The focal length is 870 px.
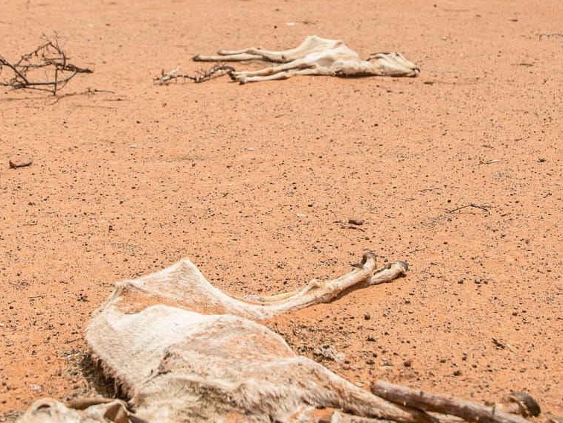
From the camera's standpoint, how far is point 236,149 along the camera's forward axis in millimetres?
5630

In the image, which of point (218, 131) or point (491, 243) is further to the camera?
point (218, 131)

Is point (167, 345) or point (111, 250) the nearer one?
point (167, 345)

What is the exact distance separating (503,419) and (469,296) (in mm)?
1154

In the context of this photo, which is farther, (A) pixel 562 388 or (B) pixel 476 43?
(B) pixel 476 43

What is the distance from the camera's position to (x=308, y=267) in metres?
3.97

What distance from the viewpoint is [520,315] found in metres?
3.61

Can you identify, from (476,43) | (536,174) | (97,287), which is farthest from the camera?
(476,43)

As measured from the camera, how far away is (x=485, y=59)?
8.24 m

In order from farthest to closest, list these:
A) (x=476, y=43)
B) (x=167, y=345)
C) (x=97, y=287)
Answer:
(x=476, y=43) > (x=97, y=287) > (x=167, y=345)

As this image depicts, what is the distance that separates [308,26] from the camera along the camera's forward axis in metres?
9.77

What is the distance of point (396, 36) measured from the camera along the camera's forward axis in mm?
9200

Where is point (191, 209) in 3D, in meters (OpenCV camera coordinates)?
(-0.48, -0.01, 4.62)

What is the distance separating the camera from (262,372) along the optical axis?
2642mm

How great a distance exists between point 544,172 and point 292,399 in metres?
3.07

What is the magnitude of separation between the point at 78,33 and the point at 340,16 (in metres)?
3.12

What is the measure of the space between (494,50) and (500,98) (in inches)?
76.8

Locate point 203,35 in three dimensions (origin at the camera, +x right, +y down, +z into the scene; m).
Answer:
(-0.84, -1.90, 9.25)

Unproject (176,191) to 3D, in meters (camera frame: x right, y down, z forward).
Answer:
(-0.59, -0.11, 4.86)

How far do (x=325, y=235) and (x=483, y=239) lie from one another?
2.43ft

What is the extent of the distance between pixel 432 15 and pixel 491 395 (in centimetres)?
809

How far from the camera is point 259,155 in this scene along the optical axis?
551cm

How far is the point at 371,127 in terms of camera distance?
610 cm
